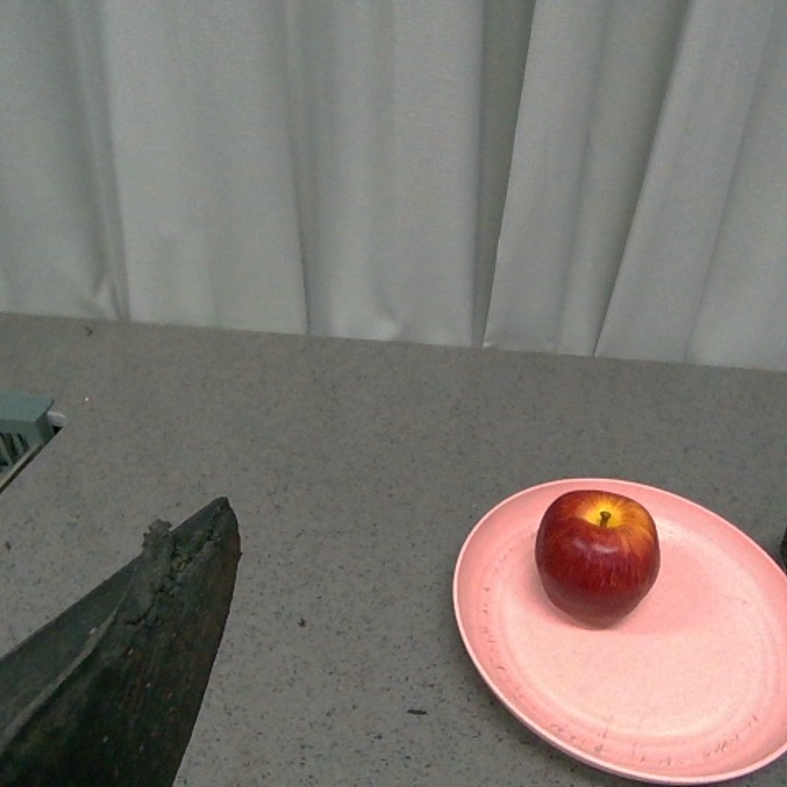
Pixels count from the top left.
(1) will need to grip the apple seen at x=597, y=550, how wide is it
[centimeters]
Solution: Looks like 7.6 centimeters.
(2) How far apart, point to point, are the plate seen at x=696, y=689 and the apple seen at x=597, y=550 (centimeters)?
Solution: That's roughly 10.3 centimeters.
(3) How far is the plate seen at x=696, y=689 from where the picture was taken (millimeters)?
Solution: Around 391 millimeters.
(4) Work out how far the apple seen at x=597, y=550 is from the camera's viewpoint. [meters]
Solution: Maybe 0.393 meters.
